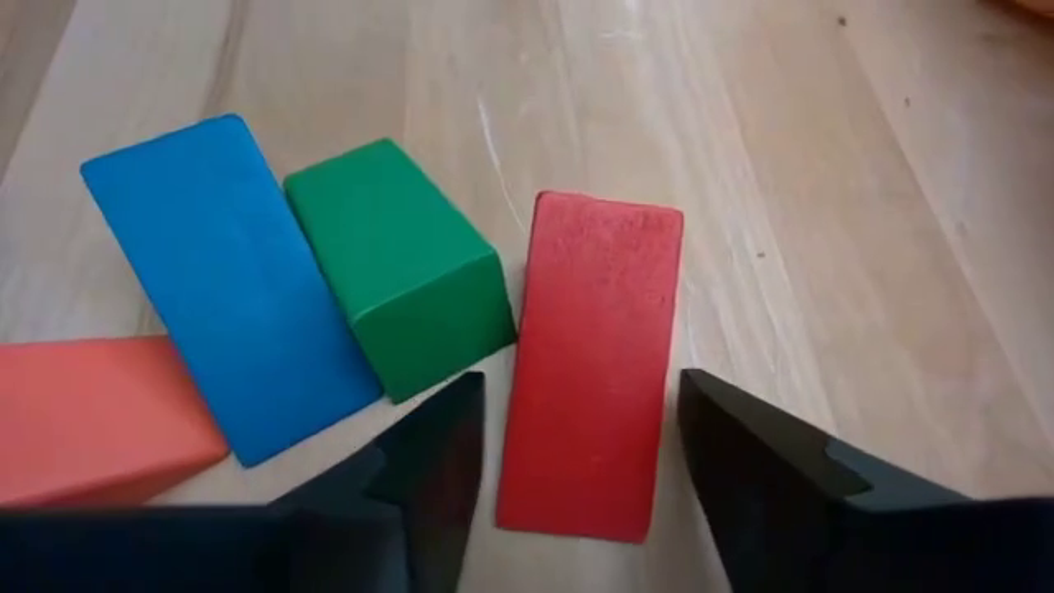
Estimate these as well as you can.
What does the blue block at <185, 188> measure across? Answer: 2.7 cm.
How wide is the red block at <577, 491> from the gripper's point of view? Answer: 2.7 cm.
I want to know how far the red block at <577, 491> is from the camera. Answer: 9.5 cm.
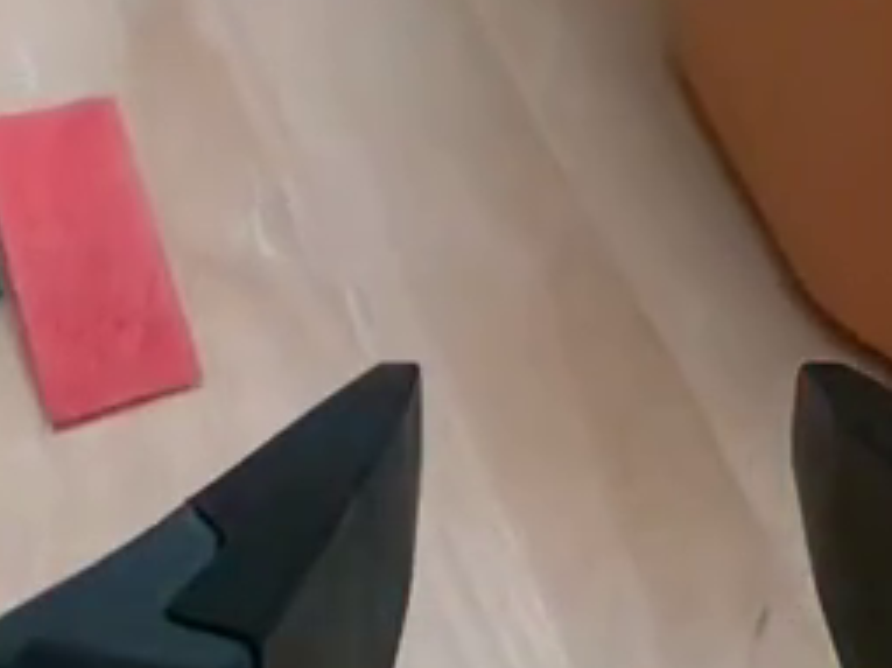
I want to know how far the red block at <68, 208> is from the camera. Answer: 22.7 cm.
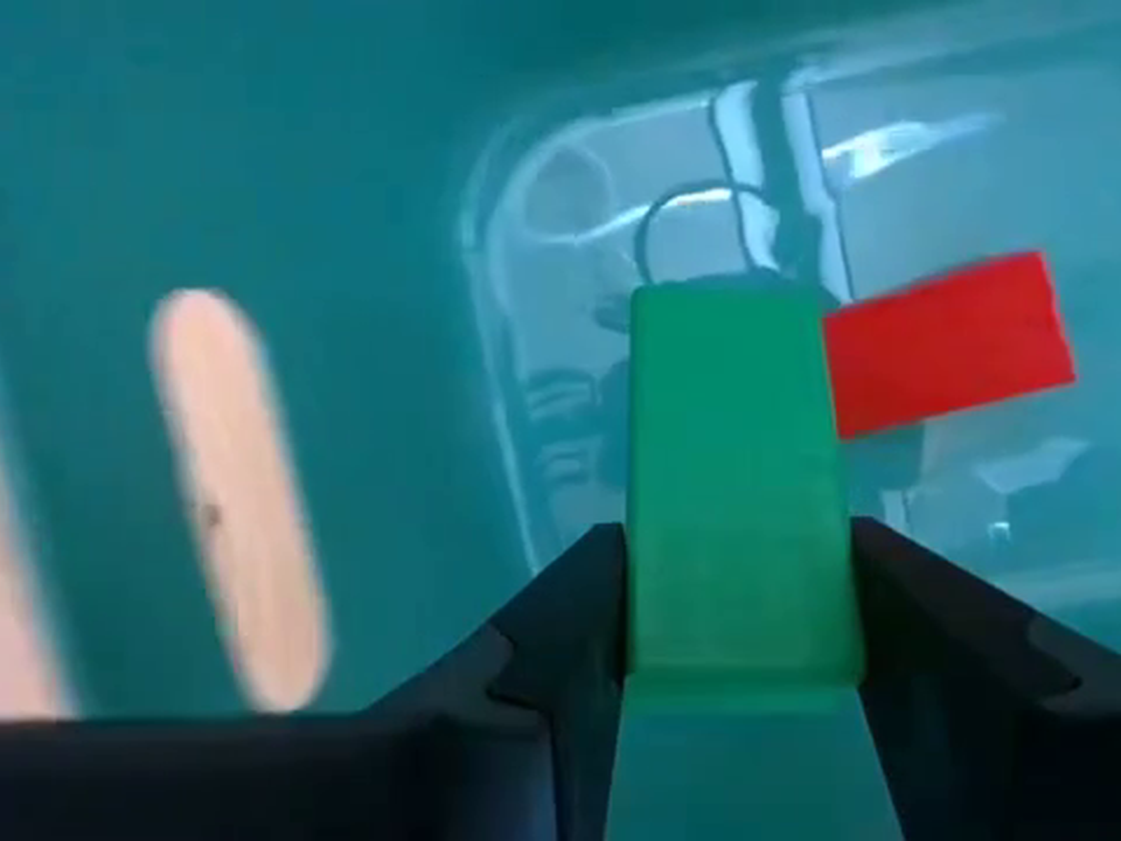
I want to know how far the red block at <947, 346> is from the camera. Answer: 16.5 cm.
